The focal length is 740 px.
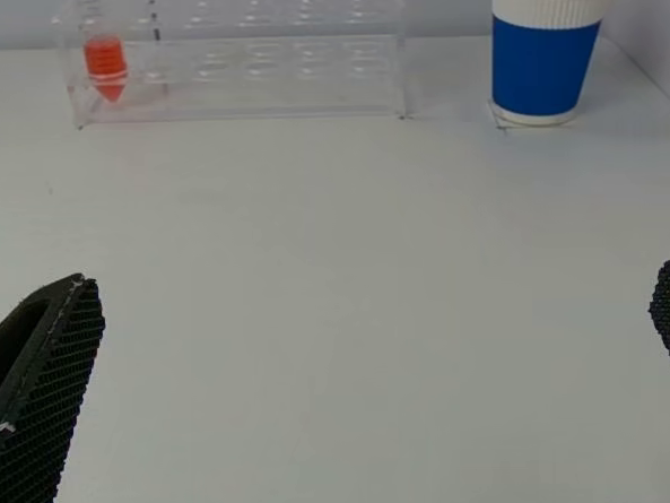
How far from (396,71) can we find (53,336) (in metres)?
0.47

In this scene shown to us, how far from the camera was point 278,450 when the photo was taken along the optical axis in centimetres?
27.6

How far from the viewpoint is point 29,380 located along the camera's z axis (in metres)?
0.10

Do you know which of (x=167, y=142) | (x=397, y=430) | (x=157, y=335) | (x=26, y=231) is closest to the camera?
(x=397, y=430)

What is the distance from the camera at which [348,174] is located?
1.516ft

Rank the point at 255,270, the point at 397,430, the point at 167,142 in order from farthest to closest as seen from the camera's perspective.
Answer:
the point at 167,142, the point at 255,270, the point at 397,430

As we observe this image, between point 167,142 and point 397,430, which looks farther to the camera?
point 167,142

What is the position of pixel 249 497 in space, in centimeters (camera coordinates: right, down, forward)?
(-3.1, 8.8, 25.6)

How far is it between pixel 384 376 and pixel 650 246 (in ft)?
0.57

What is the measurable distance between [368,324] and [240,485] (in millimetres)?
105

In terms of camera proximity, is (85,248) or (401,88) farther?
(401,88)

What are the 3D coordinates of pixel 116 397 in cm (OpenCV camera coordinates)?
(-9.1, 6.1, 30.1)

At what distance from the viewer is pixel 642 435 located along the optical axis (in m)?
0.28

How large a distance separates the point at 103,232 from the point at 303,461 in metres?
0.20

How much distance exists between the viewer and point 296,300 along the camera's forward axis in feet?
1.17

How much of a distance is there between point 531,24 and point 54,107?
1.130 feet

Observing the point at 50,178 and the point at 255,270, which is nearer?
the point at 255,270

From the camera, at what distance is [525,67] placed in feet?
1.61

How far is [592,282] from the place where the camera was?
0.36 meters

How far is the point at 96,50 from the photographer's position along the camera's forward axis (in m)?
0.52

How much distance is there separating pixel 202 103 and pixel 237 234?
174mm

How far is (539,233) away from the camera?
15.79 inches

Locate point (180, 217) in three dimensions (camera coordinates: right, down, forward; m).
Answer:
(-0.088, -0.019, 0.421)
